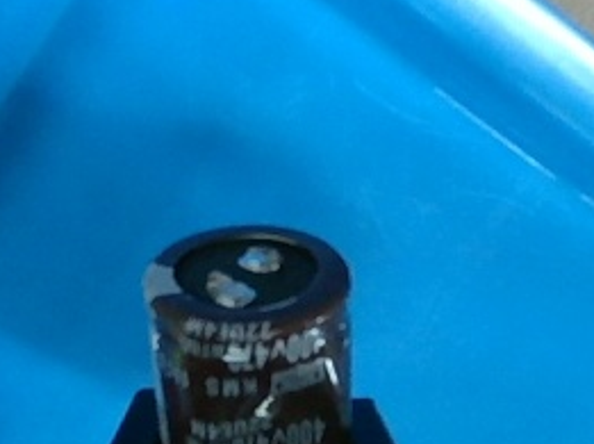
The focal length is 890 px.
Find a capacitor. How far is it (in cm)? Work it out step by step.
Location: (249, 301)
Edge pixels: (162, 439), (348, 437)
Size in the image = sqrt((348 - 162)**2 + (439 - 437)**2) = 186 px
Real size ~ 2.7 cm
Distance = focal length * real size / size in the image = 890 * 2.7 / 186 = 12.9 cm
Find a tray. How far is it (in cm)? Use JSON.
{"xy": [158, 17], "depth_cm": 16.2}
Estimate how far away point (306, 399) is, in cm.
12.0
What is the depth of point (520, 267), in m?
0.187
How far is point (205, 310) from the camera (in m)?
0.117
